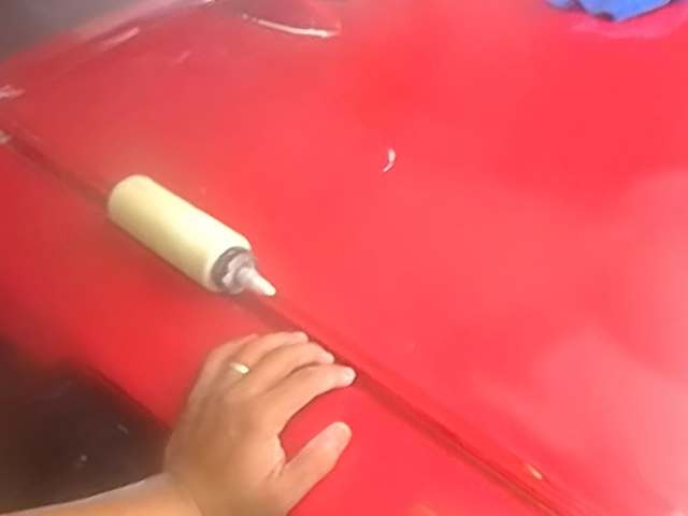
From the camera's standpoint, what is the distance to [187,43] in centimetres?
96.0

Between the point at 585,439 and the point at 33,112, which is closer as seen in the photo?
the point at 585,439

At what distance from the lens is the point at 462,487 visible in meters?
0.511

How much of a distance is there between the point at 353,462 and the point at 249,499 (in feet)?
0.262

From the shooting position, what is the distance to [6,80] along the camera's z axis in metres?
1.057

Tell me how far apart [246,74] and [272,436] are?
0.642 metres

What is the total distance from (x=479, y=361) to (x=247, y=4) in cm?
73.9

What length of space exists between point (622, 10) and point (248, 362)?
0.774 metres

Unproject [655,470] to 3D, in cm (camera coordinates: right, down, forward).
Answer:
(21.7, 14.8, 50.9)

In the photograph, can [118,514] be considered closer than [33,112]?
Yes

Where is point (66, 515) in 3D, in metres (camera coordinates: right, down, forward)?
(-0.169, 0.157, 0.446)

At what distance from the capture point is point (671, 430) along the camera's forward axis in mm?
536

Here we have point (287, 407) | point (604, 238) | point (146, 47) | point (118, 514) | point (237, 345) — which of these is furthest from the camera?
point (146, 47)

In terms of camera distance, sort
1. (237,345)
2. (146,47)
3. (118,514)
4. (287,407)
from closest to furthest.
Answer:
(118,514)
(287,407)
(237,345)
(146,47)

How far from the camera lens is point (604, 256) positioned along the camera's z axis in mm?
646

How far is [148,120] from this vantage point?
1040 millimetres

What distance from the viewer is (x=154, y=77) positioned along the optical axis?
3.233ft

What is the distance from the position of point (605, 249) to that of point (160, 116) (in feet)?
2.150

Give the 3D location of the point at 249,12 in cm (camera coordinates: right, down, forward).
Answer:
(-13.9, -36.3, 108.3)

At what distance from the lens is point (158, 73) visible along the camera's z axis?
3.227 feet

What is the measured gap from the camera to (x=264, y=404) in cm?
50.5

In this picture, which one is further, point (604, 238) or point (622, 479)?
point (604, 238)

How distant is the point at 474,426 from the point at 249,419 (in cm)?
16.0
